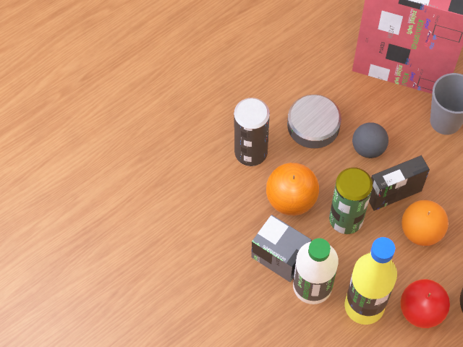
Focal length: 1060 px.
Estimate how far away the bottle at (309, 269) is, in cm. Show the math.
True size ≈ 5.7 cm
Edge pixels: (295, 267), (335, 275)
Apparent size = √((335 - 295)² + (275 - 267)²) = 41 px
Depth = focal length · true size / apparent size = 1060 · 5.7 / 41 = 147.4 cm
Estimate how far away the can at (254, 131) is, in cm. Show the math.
True size ≈ 5.0 cm
Edge pixels: (234, 131), (268, 131)
Apparent size = 268 - 234 = 34 px
Depth = focal length · true size / apparent size = 1060 · 5.0 / 34 = 155.9 cm
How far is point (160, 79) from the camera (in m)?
1.752
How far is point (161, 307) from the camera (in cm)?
157.9
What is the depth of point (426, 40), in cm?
161.2
